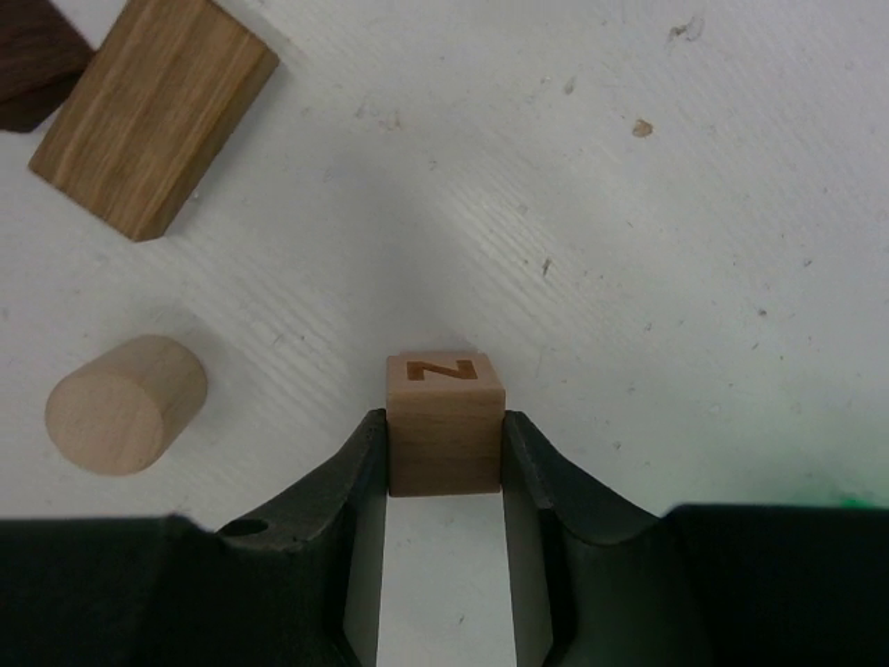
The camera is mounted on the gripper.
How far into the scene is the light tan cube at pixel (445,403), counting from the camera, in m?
around 0.133 metres

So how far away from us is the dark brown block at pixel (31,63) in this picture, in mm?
around 127 millimetres

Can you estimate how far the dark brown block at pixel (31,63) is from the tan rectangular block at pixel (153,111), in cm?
around 3.0 centimetres

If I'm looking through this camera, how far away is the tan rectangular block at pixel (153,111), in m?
around 0.129 metres

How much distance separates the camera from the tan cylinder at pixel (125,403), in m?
around 0.133 metres

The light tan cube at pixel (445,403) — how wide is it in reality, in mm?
around 28 millimetres

